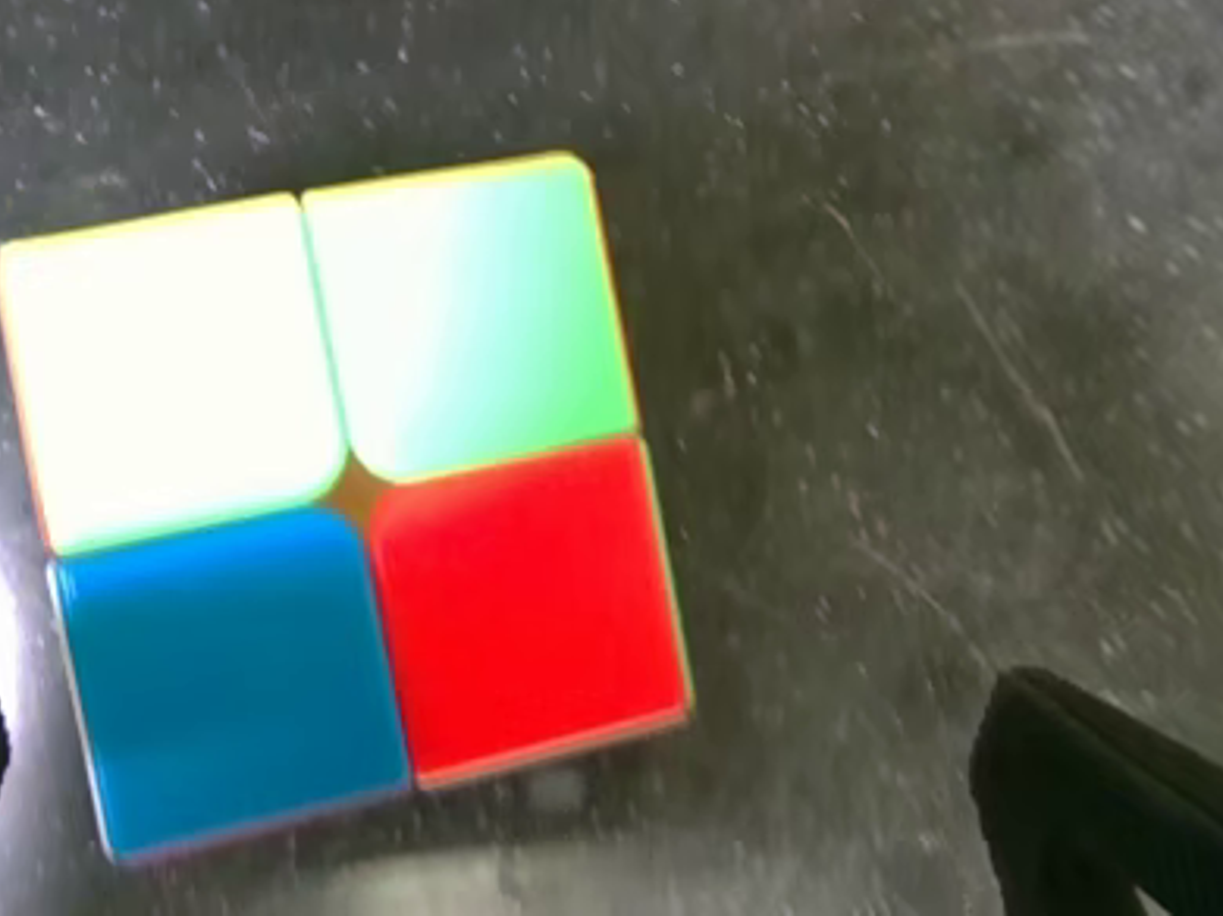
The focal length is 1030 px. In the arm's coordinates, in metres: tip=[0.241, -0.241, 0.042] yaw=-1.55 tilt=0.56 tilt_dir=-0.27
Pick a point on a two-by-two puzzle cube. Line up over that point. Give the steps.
Two-by-two puzzle cube: at (340, 494)
Where the gripper would land: (493, 676)
Offset right in the image ≈ -0.016 m
Offset up in the image ≈ 0.018 m
Image right, in the arm's axes = (cos(yaw), sin(yaw)) = (cos(-1.55), sin(-1.55)) = (0.021, -1.000)
Image up, in the arm's axes = (-sin(yaw), cos(yaw)) = (1.000, 0.021)
Move = offset right * image right + offset up * image up = -0.016 * (0.021, -1.000) + 0.018 * (1.000, 0.021) = (0.018, 0.016) m
Goal = tip + move = (0.241, -0.241) + (0.018, 0.016) = (0.259, -0.225) m
Length of the move = sqrt(0.018^2 + 0.016^2) = 0.024 m
Lined up to begin with (within 0.02 m)? 0.024 >= 0.02, so no
